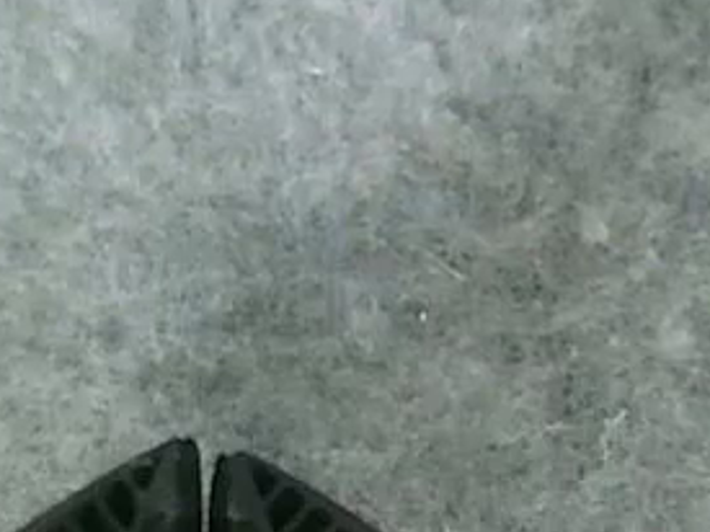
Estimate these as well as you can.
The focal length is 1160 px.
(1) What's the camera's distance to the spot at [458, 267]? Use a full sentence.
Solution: The depth of the spot at [458, 267] is 14.6 centimeters.
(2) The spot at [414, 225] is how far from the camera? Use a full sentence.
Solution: The spot at [414, 225] sits 14.4 centimeters from the camera.
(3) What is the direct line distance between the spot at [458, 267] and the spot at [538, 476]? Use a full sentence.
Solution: Measured in 3D, the distance from the spot at [458, 267] to the spot at [538, 476] is 2.9 centimeters.
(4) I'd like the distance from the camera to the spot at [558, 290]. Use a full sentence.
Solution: Seen from the camera, the spot at [558, 290] lies at a depth of 14.8 centimeters.
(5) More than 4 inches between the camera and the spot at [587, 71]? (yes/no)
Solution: yes
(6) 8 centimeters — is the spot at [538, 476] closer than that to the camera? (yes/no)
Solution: no
